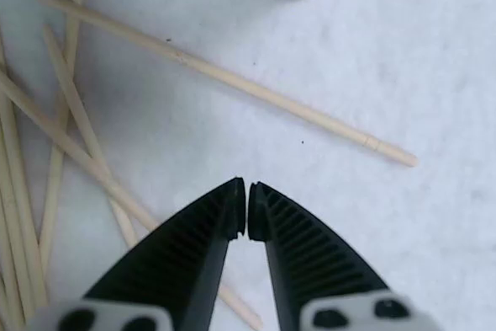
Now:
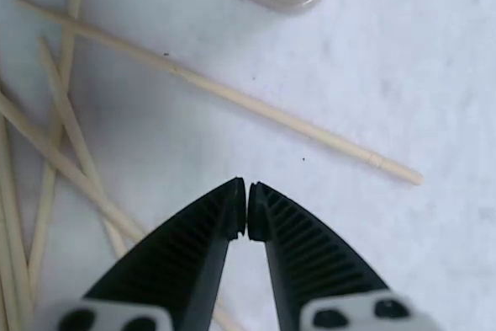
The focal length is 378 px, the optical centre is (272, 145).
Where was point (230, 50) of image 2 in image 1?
[231, 35]
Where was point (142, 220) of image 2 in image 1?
[147, 201]
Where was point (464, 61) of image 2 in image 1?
[459, 47]
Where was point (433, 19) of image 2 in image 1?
[430, 5]
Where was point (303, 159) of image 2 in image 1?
[302, 142]
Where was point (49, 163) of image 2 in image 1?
[56, 146]
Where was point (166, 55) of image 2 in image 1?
[169, 40]
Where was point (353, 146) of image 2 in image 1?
[351, 130]
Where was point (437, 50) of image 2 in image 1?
[433, 35]
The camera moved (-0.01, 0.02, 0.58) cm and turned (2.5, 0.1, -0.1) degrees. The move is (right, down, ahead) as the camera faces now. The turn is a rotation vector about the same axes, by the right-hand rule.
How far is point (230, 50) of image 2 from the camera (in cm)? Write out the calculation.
In image 1: (231, 35)
Lens distortion: small
With the camera's turn undone = (231, 35) rotated by (-2.5, -0.1, 0.1) degrees = (231, 53)
Parallax in y = 53 - 50 = 3 px, too small to triangulate
Estimated depth ≈ 16.9 cm
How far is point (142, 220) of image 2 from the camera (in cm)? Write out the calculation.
In image 1: (147, 201)
Lens distortion: small
With the camera's turn undone = (147, 201) rotated by (-2.5, -0.1, 0.1) degrees = (145, 218)
Parallax in x = 145 - 142 = 3 px, too small to triangulate
Estimated depth ≈ 17.5 cm
